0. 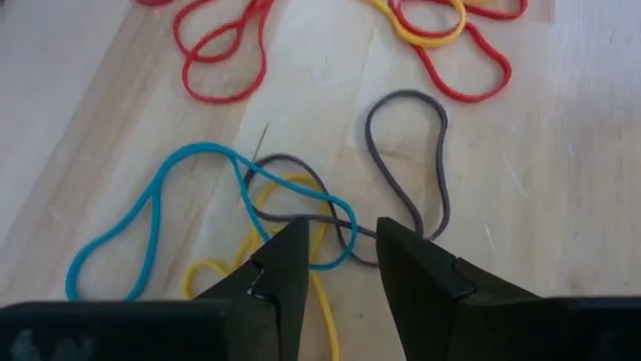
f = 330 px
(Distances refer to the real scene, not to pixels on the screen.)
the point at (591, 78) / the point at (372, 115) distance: 4 inches
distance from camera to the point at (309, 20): 6 inches
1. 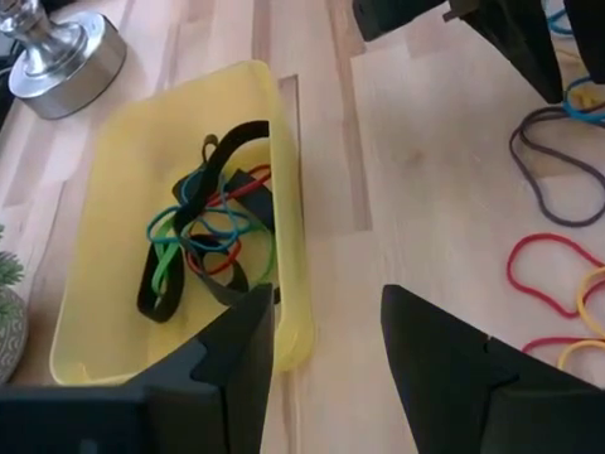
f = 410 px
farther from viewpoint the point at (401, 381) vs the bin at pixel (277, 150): The bin at pixel (277, 150)
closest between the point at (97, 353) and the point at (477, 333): The point at (477, 333)
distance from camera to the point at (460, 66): 11 inches
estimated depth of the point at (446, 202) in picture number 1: 10 inches
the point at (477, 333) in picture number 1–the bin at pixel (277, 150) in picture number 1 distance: 7 inches
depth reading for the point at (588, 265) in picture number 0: 5 inches
